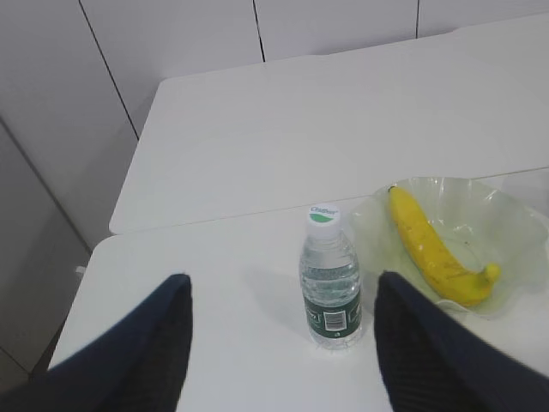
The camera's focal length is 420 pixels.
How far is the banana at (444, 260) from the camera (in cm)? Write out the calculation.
True size: about 15.0 cm
Opposite edges: (392, 217), (488, 297)
Size in pixels = sqrt((488 - 392)^2 + (297 - 217)^2) = 125 px
Depth = focal length * true size / size in pixels = 420 * 15.0 / 125 = 50.4 cm
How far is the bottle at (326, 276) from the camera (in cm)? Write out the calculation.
True size: about 5.8 cm
Opposite edges: (299, 281), (359, 272)
Size in pixels = sqrt((359 - 299)^2 + (281 - 272)^2) = 61 px
Depth = focal length * true size / size in pixels = 420 * 5.8 / 61 = 39.9 cm
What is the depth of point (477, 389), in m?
0.067
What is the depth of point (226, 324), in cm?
49.7
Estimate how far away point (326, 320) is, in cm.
41.4
